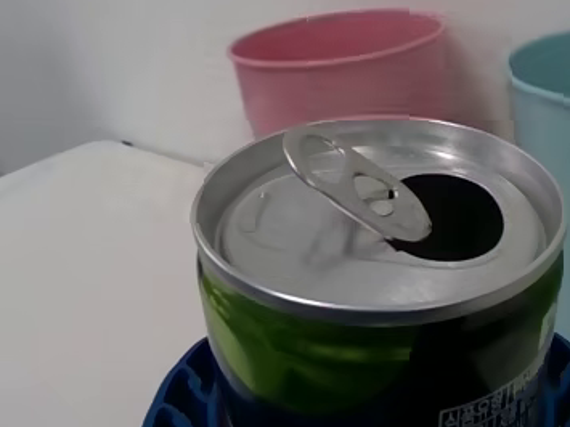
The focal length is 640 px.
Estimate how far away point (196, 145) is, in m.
0.814
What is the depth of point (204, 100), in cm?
76.7
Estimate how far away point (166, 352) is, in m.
0.497
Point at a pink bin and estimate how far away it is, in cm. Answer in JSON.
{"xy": [360, 61], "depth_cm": 40.9}
